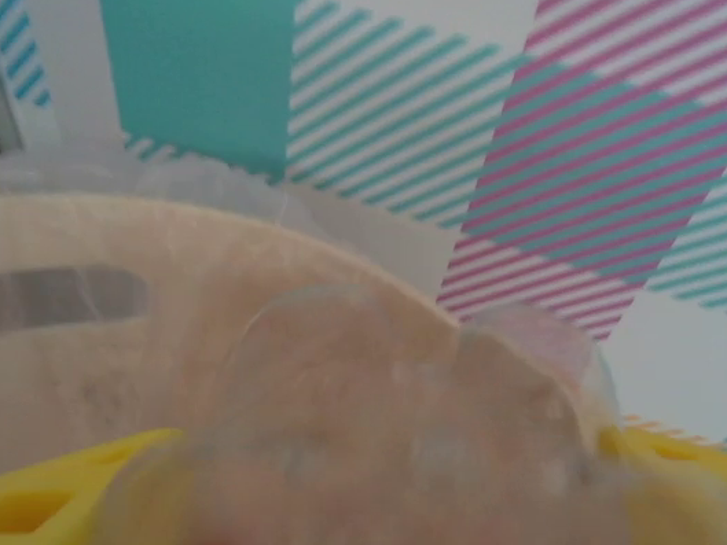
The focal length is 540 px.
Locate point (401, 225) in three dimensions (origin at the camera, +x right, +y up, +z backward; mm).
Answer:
(19, 23, -258)

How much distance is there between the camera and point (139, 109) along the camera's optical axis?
25.7 cm

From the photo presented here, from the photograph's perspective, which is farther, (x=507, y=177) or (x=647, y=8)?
(x=507, y=177)

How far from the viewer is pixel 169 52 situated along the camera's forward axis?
0.764 feet

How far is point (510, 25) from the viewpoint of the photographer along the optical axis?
18.6 cm

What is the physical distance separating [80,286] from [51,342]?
0.098 ft

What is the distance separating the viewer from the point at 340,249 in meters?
0.16

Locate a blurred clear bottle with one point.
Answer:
(406, 444)

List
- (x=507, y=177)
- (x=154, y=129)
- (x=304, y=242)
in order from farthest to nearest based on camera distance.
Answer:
(x=154, y=129) → (x=507, y=177) → (x=304, y=242)

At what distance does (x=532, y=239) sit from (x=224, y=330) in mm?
140

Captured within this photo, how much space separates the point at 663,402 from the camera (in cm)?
28.5

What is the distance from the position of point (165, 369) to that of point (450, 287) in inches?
5.53

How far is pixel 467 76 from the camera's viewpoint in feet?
0.66

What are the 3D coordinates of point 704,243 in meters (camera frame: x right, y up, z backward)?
(0.143, 0.012, -0.219)

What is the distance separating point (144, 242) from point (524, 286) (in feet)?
0.57

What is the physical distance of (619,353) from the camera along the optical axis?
0.890 feet

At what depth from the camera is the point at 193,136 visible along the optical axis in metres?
0.26

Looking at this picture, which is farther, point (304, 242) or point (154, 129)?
point (154, 129)
